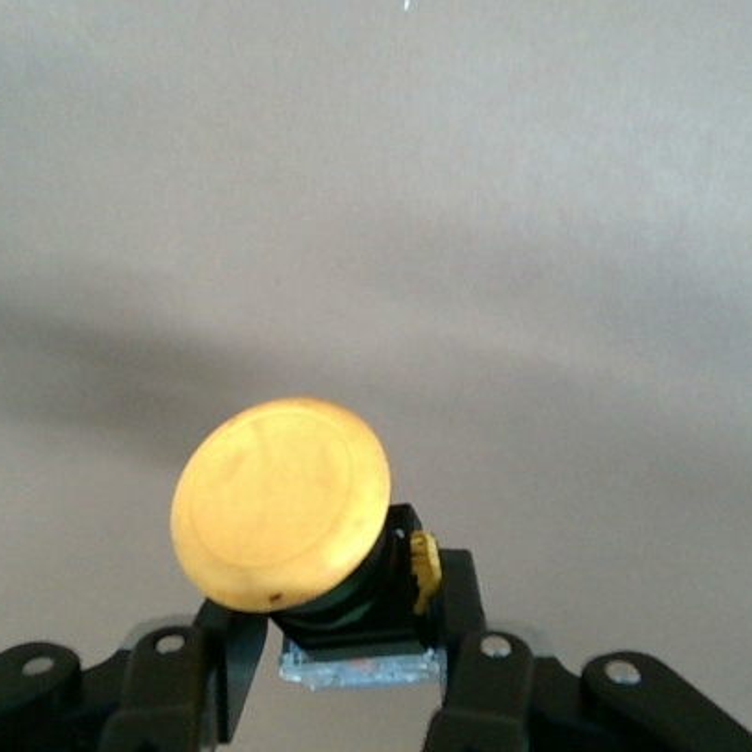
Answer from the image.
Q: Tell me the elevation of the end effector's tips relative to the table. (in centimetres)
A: 12.1 centimetres
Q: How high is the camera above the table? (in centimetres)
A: 25.9 centimetres
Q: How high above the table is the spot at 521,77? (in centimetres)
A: 0.0 centimetres
